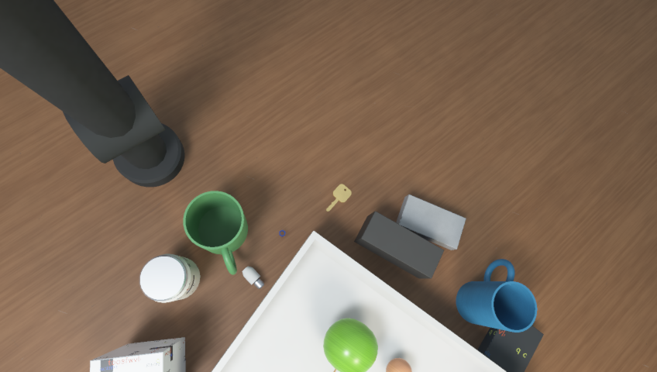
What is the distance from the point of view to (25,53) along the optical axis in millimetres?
258

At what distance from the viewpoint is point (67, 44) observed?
0.29m

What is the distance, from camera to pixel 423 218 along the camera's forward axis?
0.67m

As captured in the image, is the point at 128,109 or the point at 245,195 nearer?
the point at 128,109

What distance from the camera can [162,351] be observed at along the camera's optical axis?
482 mm

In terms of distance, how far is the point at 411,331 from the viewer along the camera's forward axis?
648mm

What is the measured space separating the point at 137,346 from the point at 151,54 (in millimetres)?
472

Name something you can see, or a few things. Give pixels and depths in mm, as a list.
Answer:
- jar (169, 278): 523 mm
- plug (252, 277): 617 mm
- mug (216, 225): 642 mm
- box (431, 222): 672 mm

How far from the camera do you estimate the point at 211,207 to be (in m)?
0.64

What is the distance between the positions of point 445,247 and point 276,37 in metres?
0.48

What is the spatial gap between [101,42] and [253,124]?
0.29 metres

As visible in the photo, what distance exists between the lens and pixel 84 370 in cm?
57.4

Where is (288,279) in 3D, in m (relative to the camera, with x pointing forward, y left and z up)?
(0.639, 0.063, -0.149)

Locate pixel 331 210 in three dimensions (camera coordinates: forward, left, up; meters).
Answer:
(0.678, -0.005, -0.041)

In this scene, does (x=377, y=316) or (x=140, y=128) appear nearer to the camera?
(x=140, y=128)

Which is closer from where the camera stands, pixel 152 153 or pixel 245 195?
pixel 152 153

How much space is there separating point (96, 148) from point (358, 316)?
1.448 ft

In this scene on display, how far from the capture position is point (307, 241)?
58.5cm
